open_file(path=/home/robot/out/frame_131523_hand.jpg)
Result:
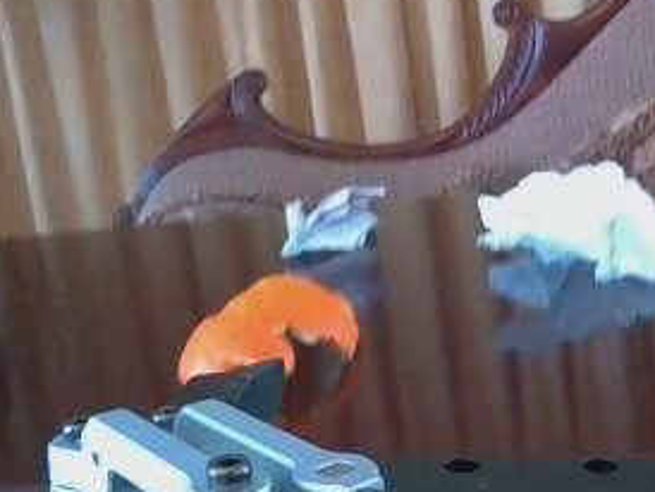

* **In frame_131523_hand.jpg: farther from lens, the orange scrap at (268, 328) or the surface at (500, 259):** The surface at (500, 259).
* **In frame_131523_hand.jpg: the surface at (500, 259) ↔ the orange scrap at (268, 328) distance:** 16.4 centimetres.
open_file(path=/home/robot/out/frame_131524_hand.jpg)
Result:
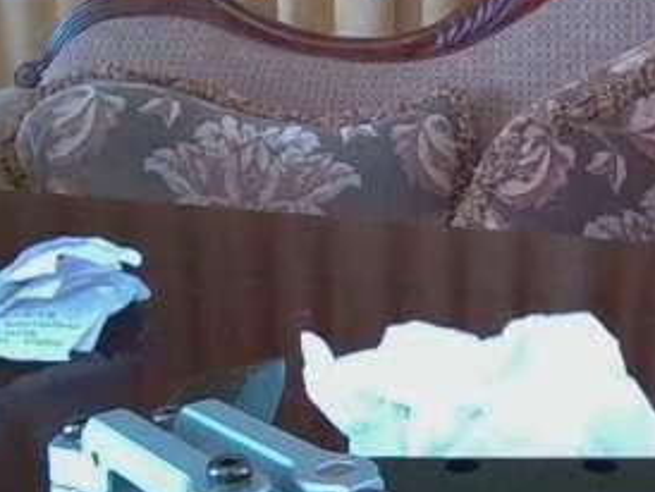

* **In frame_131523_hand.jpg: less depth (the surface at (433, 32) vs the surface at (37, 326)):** The surface at (37, 326).
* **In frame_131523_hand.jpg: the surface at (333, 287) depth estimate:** 49.7 centimetres.
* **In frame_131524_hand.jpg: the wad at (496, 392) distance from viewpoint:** 23.0 centimetres.
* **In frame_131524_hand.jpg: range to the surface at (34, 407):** 28.6 centimetres.
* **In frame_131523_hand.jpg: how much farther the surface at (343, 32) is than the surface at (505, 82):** 61.8 centimetres.
